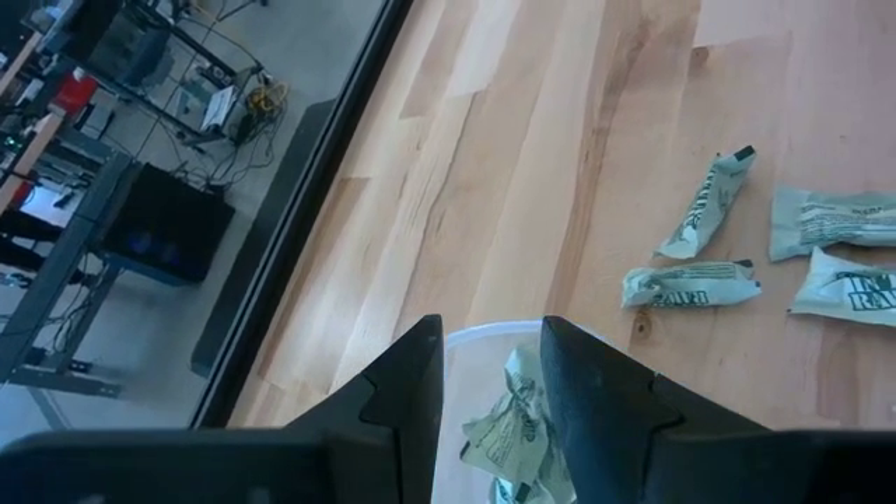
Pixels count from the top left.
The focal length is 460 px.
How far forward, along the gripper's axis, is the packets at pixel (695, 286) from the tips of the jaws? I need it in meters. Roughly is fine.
0.07 m
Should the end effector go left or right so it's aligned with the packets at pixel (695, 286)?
right
